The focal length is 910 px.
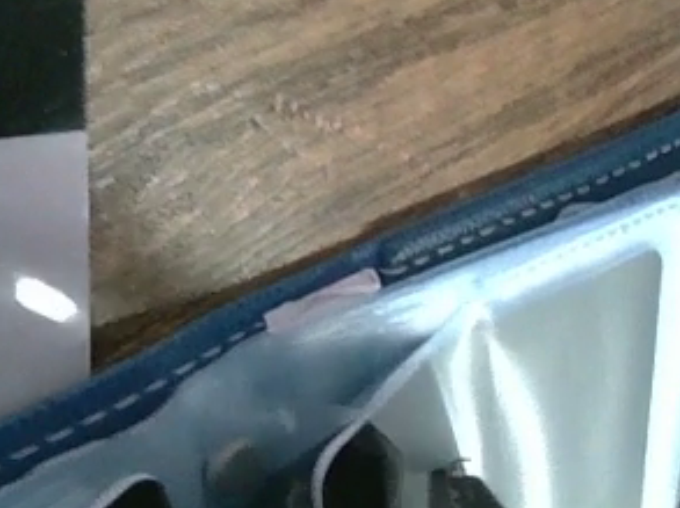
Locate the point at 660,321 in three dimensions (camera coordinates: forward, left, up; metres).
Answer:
(0.116, -0.041, -0.009)

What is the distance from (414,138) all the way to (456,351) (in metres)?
0.024

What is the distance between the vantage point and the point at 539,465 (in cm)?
11.2

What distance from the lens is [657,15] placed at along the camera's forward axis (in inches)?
4.15

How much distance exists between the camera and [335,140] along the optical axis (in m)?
0.085

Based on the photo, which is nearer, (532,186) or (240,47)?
(240,47)

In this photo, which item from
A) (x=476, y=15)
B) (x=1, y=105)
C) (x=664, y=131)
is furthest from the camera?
(x=664, y=131)

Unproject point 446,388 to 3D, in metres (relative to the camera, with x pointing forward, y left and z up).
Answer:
(0.098, -0.011, -0.014)

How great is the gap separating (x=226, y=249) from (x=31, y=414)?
2.1 centimetres

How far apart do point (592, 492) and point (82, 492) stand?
7.3 cm

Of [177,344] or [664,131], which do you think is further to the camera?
[664,131]

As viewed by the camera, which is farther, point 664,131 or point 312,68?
point 664,131

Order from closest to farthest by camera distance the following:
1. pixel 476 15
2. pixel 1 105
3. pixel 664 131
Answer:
pixel 1 105, pixel 476 15, pixel 664 131

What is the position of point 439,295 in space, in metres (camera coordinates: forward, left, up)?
(0.095, -0.010, -0.004)

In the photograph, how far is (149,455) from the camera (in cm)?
8.1

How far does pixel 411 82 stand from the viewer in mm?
87

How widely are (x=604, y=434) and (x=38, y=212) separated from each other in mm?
79

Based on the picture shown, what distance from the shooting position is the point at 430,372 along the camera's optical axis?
9.6cm

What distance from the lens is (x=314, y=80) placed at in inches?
3.17

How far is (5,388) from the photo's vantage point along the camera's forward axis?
0.075 meters

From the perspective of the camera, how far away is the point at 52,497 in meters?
0.074

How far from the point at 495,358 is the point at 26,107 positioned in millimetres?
58
